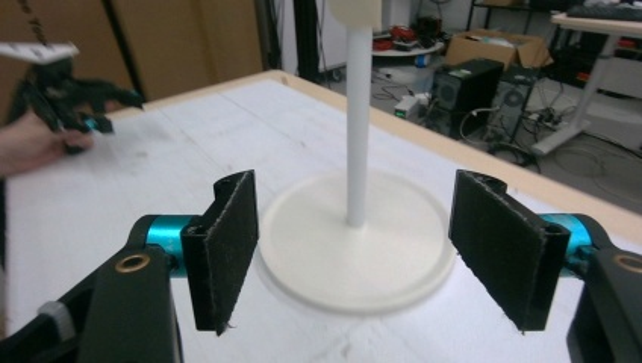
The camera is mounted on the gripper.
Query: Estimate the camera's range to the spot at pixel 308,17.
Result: It's 152.5 centimeters away.
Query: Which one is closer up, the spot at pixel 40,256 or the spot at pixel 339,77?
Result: Should be the spot at pixel 40,256.
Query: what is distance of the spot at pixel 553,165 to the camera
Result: It's 157.3 centimeters away.
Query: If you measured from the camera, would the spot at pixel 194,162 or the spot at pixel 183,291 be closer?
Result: The closer one is the spot at pixel 183,291.
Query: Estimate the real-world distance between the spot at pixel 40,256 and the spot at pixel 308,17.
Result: 146.7 centimeters or so.
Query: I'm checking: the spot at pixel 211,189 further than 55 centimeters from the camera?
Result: No
